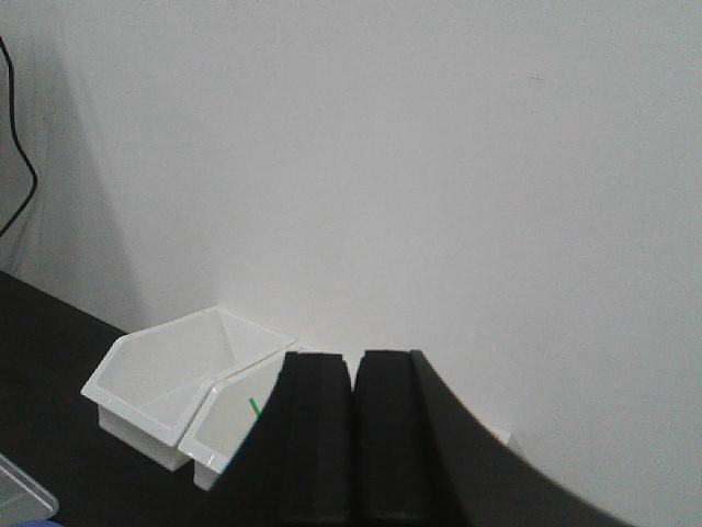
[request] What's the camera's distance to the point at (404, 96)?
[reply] 0.688 metres
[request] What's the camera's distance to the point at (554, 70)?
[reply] 0.610 metres
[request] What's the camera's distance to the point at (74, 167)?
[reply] 0.977 metres
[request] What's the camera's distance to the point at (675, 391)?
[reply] 0.593 metres
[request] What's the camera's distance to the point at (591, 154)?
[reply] 0.603 metres
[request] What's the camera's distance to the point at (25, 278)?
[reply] 1.082 metres
